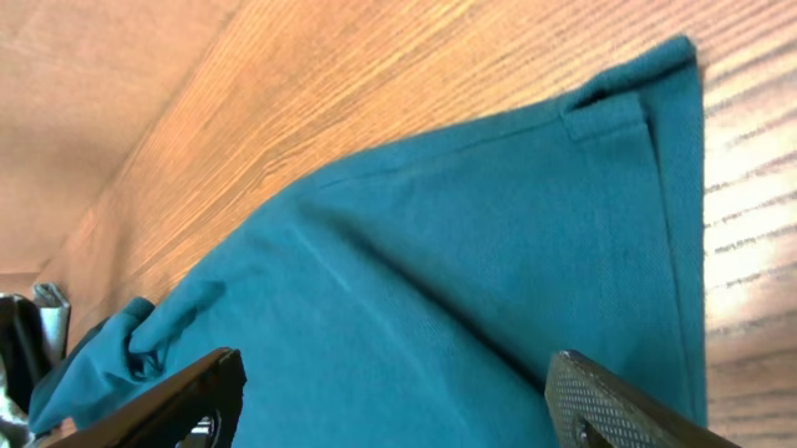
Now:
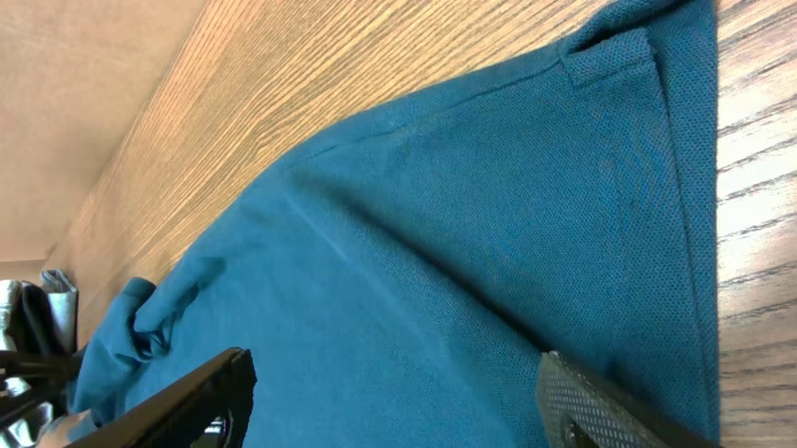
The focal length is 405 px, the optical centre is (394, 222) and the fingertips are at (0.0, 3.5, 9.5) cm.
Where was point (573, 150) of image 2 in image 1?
[571, 199]
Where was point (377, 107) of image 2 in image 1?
[384, 145]
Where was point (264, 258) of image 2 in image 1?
[266, 284]
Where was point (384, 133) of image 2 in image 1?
[390, 171]
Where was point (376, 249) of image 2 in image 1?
[379, 282]
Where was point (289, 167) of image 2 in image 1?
[296, 197]
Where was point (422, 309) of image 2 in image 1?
[423, 343]
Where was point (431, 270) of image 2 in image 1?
[433, 306]
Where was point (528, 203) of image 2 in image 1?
[527, 246]
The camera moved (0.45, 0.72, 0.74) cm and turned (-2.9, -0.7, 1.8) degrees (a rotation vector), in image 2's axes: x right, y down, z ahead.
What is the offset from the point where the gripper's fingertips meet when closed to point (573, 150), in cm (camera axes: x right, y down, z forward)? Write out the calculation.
Same point in image 1: (571, 199)
Lens distortion: small
Corrected for the turn = (571, 199) rotated by (2.9, 0.7, -1.8) degrees = (577, 172)
Parallax in y = 172 − 150 = 22 px
Pixels from centre = 172 − 222 = -50 px
Depth = (focal length × move down − pixels from centre × move ahead) / parallax = (405 × 0.72 − (-50) × 0.74) / 22 = (291.6 − (-37)) / 22 = 328.6 / 22 = 14.9 cm
Right of the camera = (x − centre x) × depth / focal length = (573 − 394) × 14.9 / 405 = 6.6 cm
Down from the camera = (y − centre y) × depth / focal length = (150 − 222) × 14.9 / 405 = -2.6 cm
From the fingertips = (right, down, depth) − fingertips = (6.6, -2.6, 14.9) − (0.0, 3.5, 9.5) = (6.6, -6.1, 5.4) cm
Between the fingers? no
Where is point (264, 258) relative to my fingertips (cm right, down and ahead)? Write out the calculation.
Same point in image 1: (266, 284)
Lens distortion: small
Corrected for the turn = (266, 284) rotated by (2.9, 0.7, -1.8) degrees = (274, 267)
Parallax in x = 274 − 264 = 10 px
Pixels from centre = 274 − 394 = -120 px
Depth = (focal length × move right − pixels from centre × move ahead) / parallax = (405 × 0.45 − (-120) × 0.74) / 10 = (182.25 − (-88.8)) / 10 = 271.05 / 10 = 27.1 cm
Right of the camera = (x − centre x) × depth / focal length = (264 − 394) × 27.1 / 405 = -8.7 cm
Down from the camera = (y − centre y) × depth / focal length = (258 − 222) × 27.1 / 405 = 2.4 cm
From the fingertips = (right, down, depth) − fingertips = (-8.7, 2.4, 27.1) − (0.0, 3.5, 9.5) = (-8.7, -1.1, 17.6) cm
Between the fingers? no
